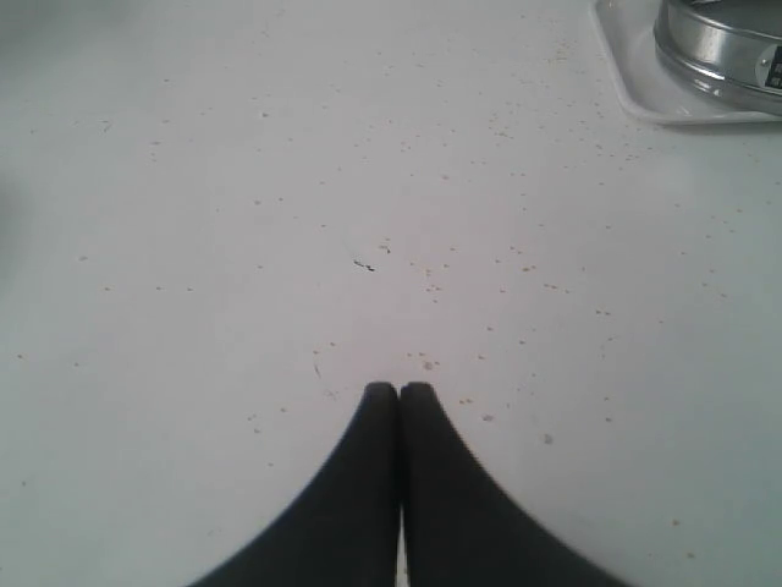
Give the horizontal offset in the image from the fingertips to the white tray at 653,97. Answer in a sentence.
The sideways correction needed to align the end effector with the white tray at 653,97 is 7 inches right.

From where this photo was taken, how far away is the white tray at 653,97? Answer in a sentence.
From where the picture was taken, the white tray at 653,97 is about 16 inches away.

